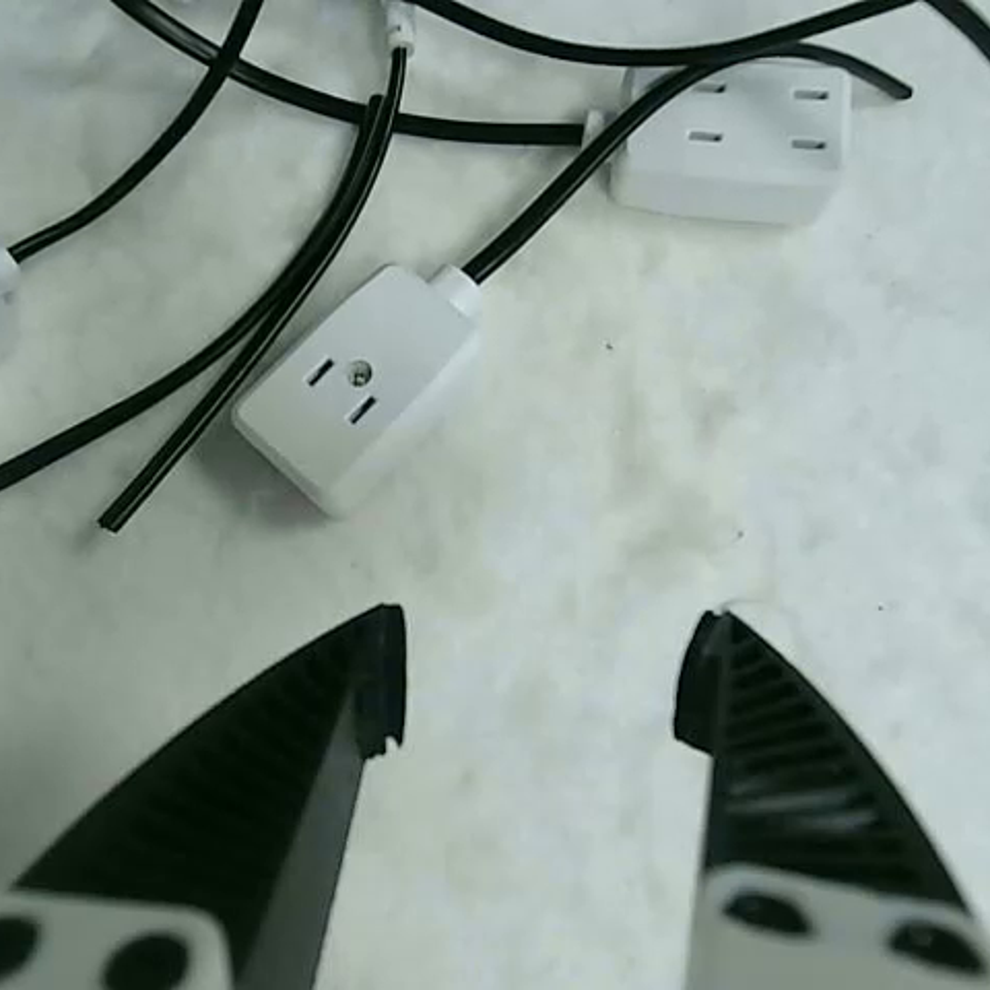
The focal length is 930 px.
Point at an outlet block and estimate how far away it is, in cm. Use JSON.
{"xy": [733, 139], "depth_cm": 19.8}
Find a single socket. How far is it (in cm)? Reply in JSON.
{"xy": [357, 384], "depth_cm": 18.9}
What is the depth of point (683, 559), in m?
0.201
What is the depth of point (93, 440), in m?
0.204
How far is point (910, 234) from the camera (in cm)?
21.6
